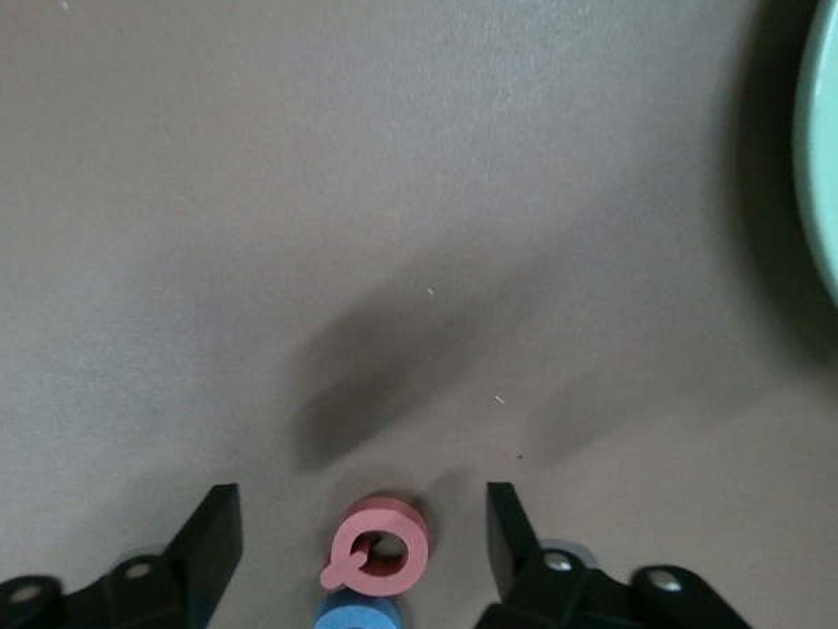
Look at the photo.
Operator: The pink letter seen at 380,541: how far in front of the fingers, along the direction the hand points (mm)?
Robot: about 19 millimetres
Operator: wrist camera vertical offset from the gripper axis to the pink letter seen at 380,541
(in mm)
Robot: 24 millimetres down
Operator: Please report the left/right offset of the pink letter seen at 380,541 from the gripper. (in mm)
Robot: 5 millimetres to the right
